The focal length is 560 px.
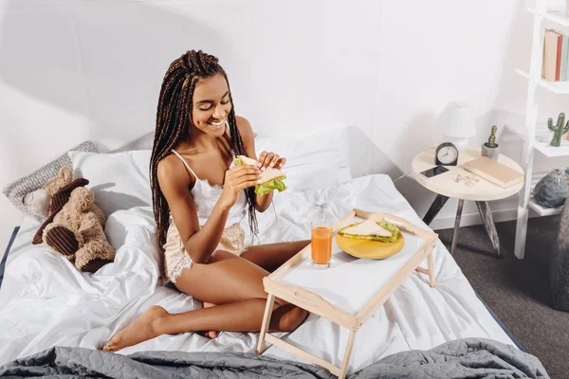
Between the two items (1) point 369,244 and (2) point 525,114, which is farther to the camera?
(2) point 525,114

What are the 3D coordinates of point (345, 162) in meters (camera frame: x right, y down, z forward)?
(0.30, -0.13, 2.78)

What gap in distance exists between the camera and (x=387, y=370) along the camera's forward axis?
1.58 metres

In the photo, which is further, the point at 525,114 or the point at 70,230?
the point at 525,114

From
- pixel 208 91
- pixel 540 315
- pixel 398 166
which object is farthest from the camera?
pixel 398 166

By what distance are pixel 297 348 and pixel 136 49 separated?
4.87 feet

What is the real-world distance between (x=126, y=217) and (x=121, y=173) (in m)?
0.29

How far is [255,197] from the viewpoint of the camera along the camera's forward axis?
2.02 meters

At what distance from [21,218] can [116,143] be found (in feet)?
1.98

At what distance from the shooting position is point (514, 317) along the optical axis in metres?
2.52

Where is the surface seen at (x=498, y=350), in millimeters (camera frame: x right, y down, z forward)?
(643, 483, 1692)

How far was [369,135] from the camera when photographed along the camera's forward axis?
2.91 meters

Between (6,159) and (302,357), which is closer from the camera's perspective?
(302,357)

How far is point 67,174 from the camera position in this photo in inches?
94.8

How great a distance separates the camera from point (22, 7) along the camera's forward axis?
2314mm

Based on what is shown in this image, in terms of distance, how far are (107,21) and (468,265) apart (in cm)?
208

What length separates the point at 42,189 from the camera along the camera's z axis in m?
2.44

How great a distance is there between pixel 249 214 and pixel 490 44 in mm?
1595

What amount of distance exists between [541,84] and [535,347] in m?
1.21

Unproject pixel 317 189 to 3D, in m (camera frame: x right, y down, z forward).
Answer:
(0.16, 0.00, 2.67)

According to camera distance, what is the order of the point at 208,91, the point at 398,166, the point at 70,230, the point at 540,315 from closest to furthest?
1. the point at 208,91
2. the point at 70,230
3. the point at 540,315
4. the point at 398,166

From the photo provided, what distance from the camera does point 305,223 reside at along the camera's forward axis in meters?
2.43

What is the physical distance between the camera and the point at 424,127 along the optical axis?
2951mm
